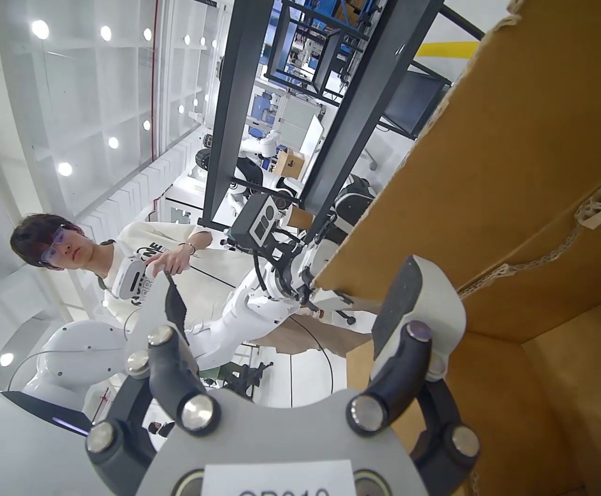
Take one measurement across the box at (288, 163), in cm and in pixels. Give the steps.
Physical size ≈ 18.9 cm
Edge pixels: (277, 160), (302, 167)
Size in the image = √((302 - 277)² + (167 - 160)²) = 26 px
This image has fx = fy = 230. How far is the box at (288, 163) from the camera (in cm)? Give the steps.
Distance from the camera = focal length · physical size / size in the image = 230 · 18.9 / 26 = 167.2 cm
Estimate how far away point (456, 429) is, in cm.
6.3
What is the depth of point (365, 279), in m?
0.191
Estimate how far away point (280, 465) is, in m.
0.049
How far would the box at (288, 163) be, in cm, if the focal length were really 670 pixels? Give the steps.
Distance from the camera = focal length · physical size / size in the image = 670 · 18.9 / 26 = 487.0 cm
